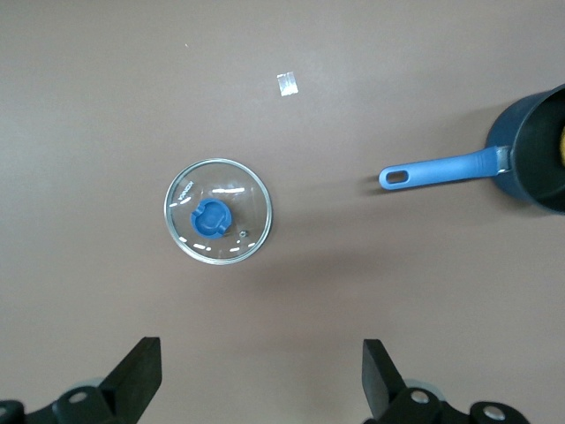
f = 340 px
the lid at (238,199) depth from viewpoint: 54.3 cm
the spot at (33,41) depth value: 50.9 cm
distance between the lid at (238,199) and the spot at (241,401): 37.1 cm
